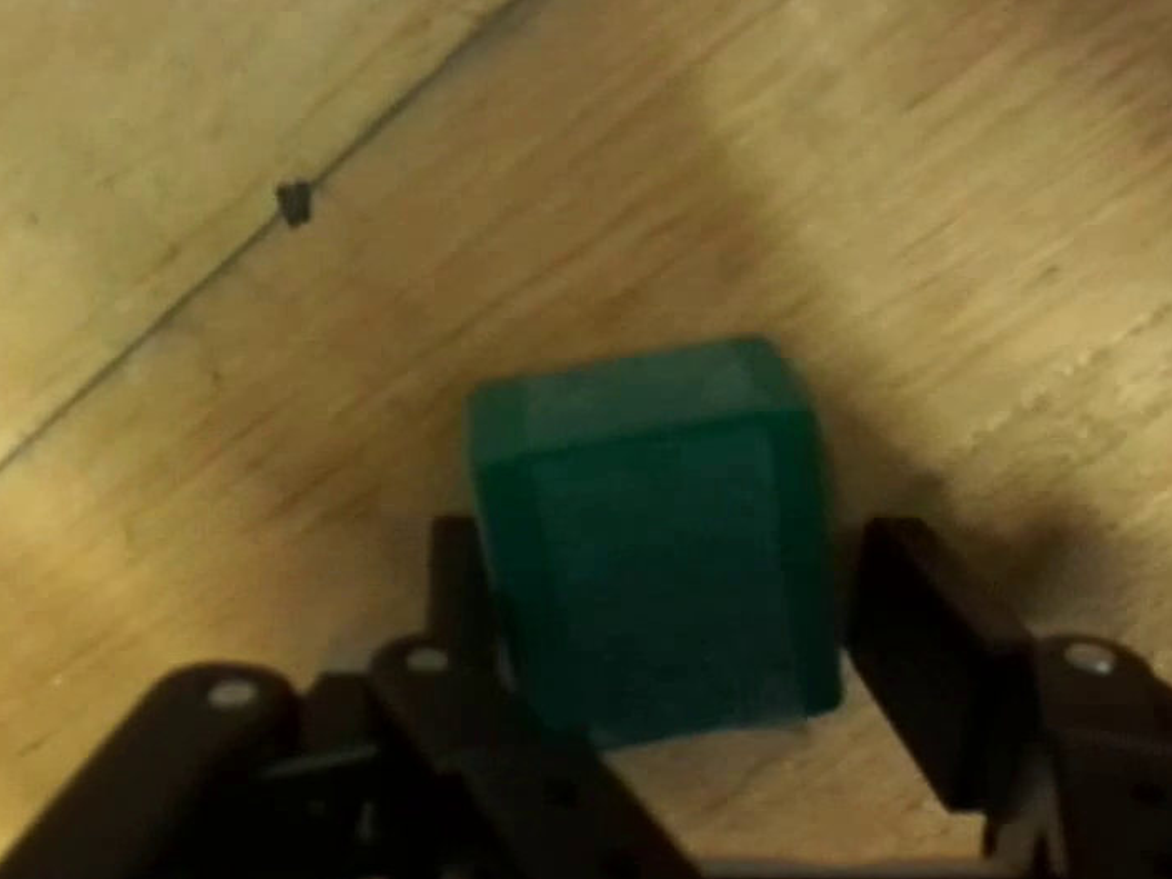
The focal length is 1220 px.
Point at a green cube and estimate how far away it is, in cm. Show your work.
Position in the image: (661, 575)
Edges: (627, 356), (692, 732)
Size in pixels = √((692 − 627)² + (732 − 356)²) = 382 px
Real size ≈ 4.9 cm
Distance = focal length × real size / size in pixels = 1220 × 4.9 / 382 = 15.6 cm
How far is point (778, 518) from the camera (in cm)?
14.4
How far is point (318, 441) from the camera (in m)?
0.17
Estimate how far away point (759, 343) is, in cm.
15.9
